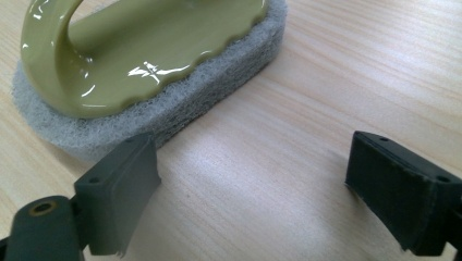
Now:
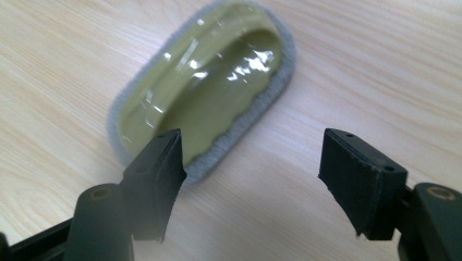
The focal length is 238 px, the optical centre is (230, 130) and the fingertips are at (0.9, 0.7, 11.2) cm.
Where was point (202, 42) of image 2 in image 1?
out of view
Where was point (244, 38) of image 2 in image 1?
out of view
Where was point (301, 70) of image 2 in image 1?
[290, 46]
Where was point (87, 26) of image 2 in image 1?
out of view
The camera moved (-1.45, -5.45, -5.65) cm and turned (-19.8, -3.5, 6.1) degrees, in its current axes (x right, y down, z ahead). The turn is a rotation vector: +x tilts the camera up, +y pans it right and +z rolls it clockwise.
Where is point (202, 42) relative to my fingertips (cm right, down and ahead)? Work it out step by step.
Same point in image 1: out of view, so can't triangulate
Estimated depth ≈ 14.1 cm
Right of the camera = (x − centre x) × depth / focal length = (202 − 230) × 14.1 / 238 = -1.7 cm
Down from the camera = (y − centre y) × depth / focal length = (42 − 130) × 14.1 / 238 = -5.2 cm
From the fingertips = (right, down, depth) − fingertips = (-1.7, -5.2, 14.1) − (0.9, 0.7, 11.2) = (-2.6, -5.9, 2.9) cm
Would the fingertips close on that exact spot? no
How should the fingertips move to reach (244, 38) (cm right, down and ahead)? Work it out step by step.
Same point in image 1: out of view, so can't triangulate
Estimated depth ≈ 14.1 cm
Right of the camera = (x − centre x) × depth / focal length = (244 − 230) × 14.1 / 238 = 0.8 cm
Down from the camera = (y − centre y) × depth / focal length = (38 − 130) × 14.1 / 238 = -5.5 cm
From the fingertips = (right, down, depth) − fingertips = (0.8, -5.5, 14.1) − (0.9, 0.7, 11.2) = (-0.1, -6.2, 2.9) cm
Would the fingertips close on that exact spot? no
